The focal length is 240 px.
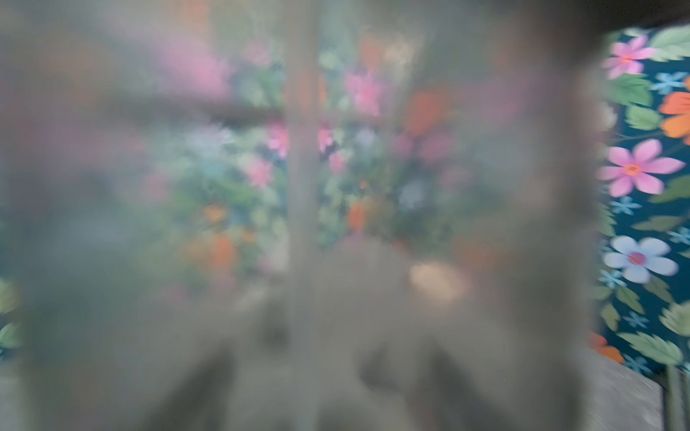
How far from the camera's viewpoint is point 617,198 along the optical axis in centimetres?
48.0

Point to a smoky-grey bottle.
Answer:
[336,298]
